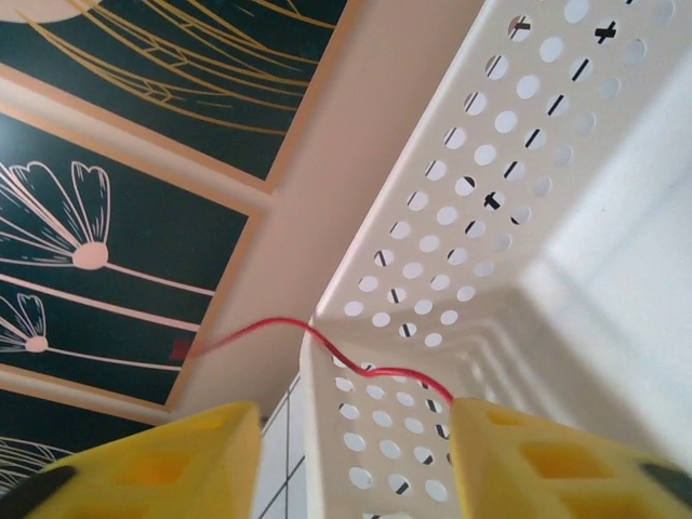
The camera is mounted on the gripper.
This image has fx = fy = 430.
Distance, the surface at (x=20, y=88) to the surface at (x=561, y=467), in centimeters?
47.5 cm

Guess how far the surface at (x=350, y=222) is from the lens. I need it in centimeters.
45.7 cm

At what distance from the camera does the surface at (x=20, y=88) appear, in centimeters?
36.9 cm

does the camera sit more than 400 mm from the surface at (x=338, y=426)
no

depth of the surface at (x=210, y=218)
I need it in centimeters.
44.5 cm

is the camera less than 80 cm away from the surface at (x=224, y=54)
yes

